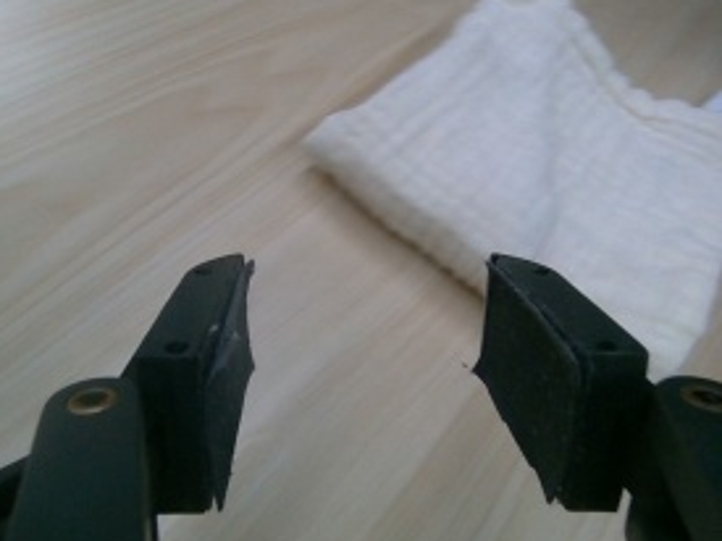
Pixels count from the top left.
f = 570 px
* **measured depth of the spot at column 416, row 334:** 18.8 centimetres.
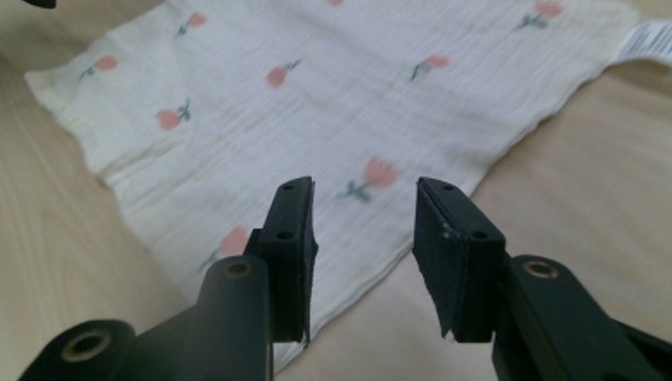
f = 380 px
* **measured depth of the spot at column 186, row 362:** 5.1 centimetres.
